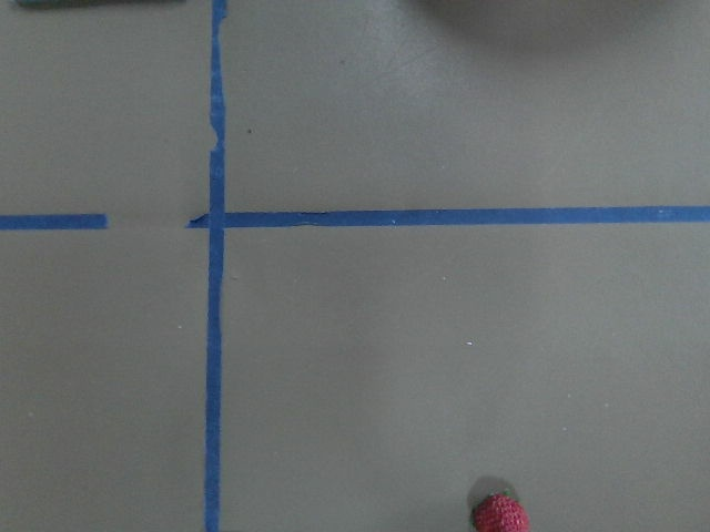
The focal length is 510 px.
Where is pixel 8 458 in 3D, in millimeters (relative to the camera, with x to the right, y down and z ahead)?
(-225, 126, 330)

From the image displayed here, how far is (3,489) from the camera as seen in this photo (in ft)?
1.082

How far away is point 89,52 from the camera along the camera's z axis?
0.335m

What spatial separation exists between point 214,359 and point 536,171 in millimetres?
235

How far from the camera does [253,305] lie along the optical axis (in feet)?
1.069

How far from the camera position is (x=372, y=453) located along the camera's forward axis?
320 mm

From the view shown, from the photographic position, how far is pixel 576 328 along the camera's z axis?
0.317m

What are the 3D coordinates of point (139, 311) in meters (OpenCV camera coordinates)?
(-0.139, 0.031, 0.329)

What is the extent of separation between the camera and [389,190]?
32.4 centimetres

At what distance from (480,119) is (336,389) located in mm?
193

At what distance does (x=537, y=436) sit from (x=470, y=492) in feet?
0.177

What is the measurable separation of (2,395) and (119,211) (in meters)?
0.142

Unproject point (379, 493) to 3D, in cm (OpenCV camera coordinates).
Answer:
(1.5, 14.3, 31.9)

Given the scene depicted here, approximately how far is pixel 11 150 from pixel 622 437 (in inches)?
16.95

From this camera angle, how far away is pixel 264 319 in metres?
0.325

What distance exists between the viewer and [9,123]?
0.337 meters

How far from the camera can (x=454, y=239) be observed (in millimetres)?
321

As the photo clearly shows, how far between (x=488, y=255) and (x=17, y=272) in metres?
0.304
